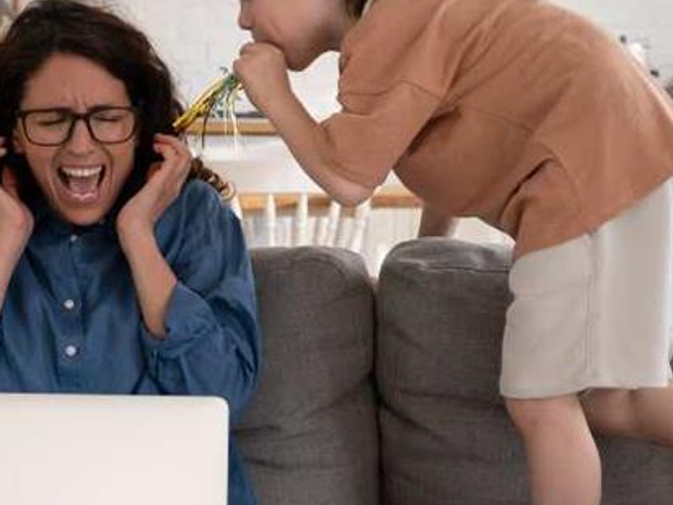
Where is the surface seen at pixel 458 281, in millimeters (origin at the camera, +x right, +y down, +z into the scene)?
(154, 36, 2124)

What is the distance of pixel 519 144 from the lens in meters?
2.10

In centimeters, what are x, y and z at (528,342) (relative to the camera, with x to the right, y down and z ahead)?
(22, 11, 196)

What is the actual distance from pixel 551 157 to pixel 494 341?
0.81 feet

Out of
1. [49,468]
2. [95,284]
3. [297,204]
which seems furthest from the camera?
[297,204]

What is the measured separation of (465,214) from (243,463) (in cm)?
43

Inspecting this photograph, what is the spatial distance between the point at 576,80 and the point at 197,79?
15.7 ft

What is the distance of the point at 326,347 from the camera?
6.89ft

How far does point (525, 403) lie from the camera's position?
1983 millimetres

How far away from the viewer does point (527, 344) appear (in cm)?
196

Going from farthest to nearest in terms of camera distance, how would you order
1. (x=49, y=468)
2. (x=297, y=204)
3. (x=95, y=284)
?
(x=297, y=204), (x=95, y=284), (x=49, y=468)

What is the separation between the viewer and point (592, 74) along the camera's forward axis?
2053 millimetres

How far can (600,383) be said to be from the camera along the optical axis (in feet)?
6.45

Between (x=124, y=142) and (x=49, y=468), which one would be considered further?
(x=124, y=142)

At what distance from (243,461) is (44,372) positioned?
0.95 ft

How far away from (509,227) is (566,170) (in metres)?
0.12

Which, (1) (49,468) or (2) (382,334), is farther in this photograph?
(2) (382,334)

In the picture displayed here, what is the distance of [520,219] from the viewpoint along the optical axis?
6.80 ft

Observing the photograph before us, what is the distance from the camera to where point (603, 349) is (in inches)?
77.5

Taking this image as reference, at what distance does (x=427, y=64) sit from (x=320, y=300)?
32cm

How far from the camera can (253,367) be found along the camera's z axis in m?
1.94

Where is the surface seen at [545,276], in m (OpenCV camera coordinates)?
(0.25, 0.03, 2.00)
